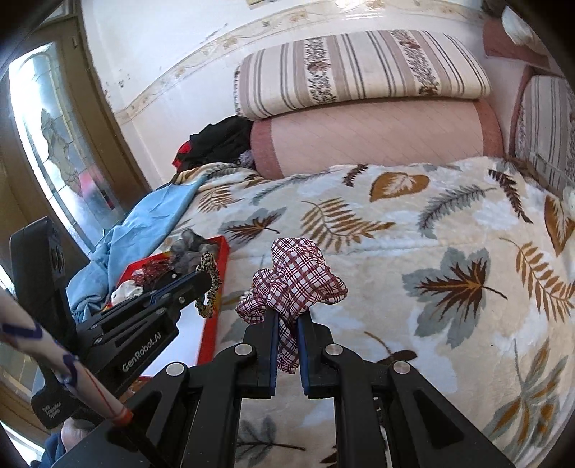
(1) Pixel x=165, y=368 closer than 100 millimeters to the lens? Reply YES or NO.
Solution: YES.
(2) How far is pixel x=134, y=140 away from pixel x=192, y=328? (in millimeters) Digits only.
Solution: 1307
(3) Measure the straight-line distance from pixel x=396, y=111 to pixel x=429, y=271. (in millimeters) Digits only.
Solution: 443
